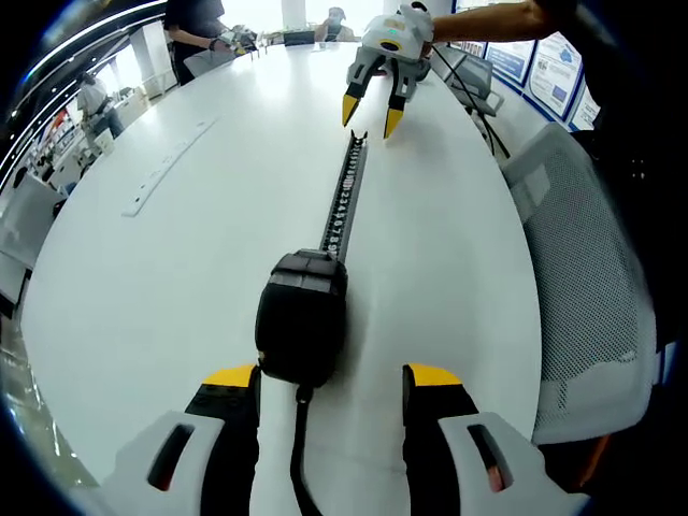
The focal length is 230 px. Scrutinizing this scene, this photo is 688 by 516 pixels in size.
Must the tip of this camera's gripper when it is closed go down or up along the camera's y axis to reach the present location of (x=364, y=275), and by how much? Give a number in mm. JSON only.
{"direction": "up", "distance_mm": 45}

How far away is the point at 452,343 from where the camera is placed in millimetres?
184

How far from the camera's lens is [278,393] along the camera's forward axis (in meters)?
0.16

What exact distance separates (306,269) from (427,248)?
0.16 meters

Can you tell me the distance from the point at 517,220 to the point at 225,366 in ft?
1.35

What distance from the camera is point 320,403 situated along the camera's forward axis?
0.16 metres

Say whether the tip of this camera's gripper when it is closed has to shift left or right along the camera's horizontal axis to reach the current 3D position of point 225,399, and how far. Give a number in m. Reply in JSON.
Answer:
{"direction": "left", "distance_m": 0.051}

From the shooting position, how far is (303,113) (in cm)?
37.5

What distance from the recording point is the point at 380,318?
19.5 cm

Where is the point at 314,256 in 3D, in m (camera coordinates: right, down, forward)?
(-0.014, -0.003, 0.130)

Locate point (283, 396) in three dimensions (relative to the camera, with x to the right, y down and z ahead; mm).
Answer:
(-46, 111, 159)

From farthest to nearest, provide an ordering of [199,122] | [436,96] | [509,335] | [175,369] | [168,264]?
1. [436,96]
2. [199,122]
3. [168,264]
4. [509,335]
5. [175,369]

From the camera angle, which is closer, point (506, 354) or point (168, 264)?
point (506, 354)

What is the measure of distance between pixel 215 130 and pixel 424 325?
496mm

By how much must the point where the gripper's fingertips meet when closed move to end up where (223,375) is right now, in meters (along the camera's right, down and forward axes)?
(-0.060, -0.003, -0.026)

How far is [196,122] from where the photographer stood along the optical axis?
1.295 ft

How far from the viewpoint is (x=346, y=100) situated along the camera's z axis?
26.3 centimetres

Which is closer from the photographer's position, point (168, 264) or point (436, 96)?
point (168, 264)

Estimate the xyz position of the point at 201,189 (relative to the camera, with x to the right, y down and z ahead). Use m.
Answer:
(-0.197, -0.103, 0.271)

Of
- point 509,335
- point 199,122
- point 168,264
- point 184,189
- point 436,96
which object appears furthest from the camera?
point 436,96

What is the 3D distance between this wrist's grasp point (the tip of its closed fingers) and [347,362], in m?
0.07

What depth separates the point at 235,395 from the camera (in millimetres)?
77

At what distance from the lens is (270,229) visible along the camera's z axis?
0.778ft

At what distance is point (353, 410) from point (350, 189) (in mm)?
228

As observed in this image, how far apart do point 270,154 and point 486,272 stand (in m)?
0.33

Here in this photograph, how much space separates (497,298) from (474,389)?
0.10 meters

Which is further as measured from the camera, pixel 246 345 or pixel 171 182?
pixel 171 182
